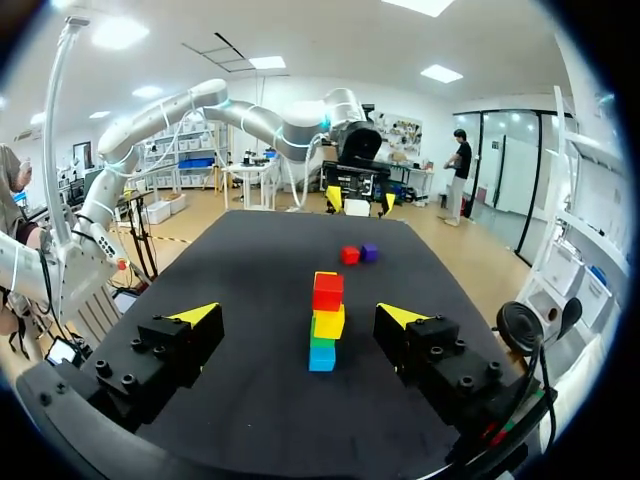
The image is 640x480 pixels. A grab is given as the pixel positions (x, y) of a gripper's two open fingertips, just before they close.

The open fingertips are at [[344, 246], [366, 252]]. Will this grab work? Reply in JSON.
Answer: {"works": false, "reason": "misses"}

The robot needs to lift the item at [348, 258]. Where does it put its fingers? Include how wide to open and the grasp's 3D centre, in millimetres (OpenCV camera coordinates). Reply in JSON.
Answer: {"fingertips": [[338, 254], [360, 262]], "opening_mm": 60, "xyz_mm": [100, 59, 483]}

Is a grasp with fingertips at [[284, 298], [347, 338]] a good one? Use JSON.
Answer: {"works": false, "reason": "slips"}

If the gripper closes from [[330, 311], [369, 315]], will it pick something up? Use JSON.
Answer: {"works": false, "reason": "finger_hits_object"}

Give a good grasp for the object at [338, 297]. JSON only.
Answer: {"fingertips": [[302, 306], [352, 308]]}

